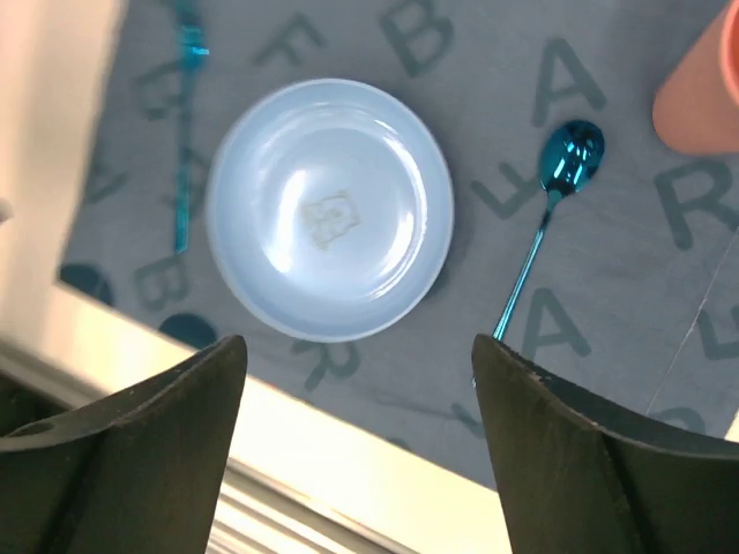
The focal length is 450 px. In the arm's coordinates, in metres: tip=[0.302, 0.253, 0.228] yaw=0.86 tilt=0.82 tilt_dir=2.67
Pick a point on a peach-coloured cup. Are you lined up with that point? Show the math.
Peach-coloured cup: pixel (704, 94)
Spot straight below the gripper: (424, 286)
Offset right in the picture ≈ 0.144 m
Offset up in the picture ≈ 0.107 m
Picture right, in the arm's axes = (cos(yaw), sin(yaw)) = (cos(0.86), sin(0.86)) = (0.652, 0.758)
Picture up, in the arm's axes = (-sin(yaw), cos(yaw)) = (-0.758, 0.652)
Move = offset right × picture right + offset up × picture up = 0.144 × (0.652, 0.758) + 0.107 × (-0.758, 0.652) = (0.013, 0.179) m
Goal = tip + move = (0.302, 0.253) + (0.013, 0.179) = (0.315, 0.432) m
Distance to move = √(0.013² + 0.179²) = 0.179 m
Lined up (within 0.02 m)? 0.179 ≥ 0.02, so no
